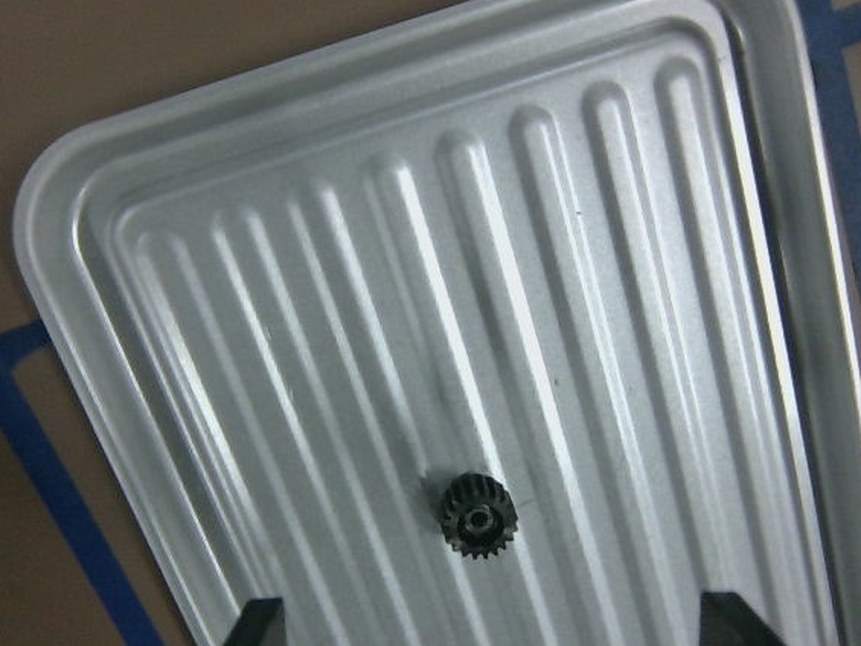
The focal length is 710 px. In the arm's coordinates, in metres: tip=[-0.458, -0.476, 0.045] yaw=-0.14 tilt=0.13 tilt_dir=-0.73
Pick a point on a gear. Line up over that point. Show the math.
Gear: at (479, 517)
Going straight down, the gripper lands at: (464, 542)
Error right in the image ≈ 0.004 m
Error up in the image ≈ 0.006 m
Image right, in the arm's axes = (cos(yaw), sin(yaw)) = (cos(-0.14), sin(-0.14)) = (0.990, -0.140)
Image up, in the arm's axes = (-sin(yaw), cos(yaw)) = (0.140, 0.990)
Move = error right × image right + error up × image up = 0.004 × (0.990, -0.140) + 0.006 × (0.140, 0.990) = (0.005, 0.005) m
Goal = tip + move = (-0.458, -0.476) + (0.005, 0.005) = (-0.453, -0.471) m
Length of the move = √(0.005² + 0.005²) = 0.007 m
Lined up before moving (within 0.02 m)? 0.007 < 0.02, so yes
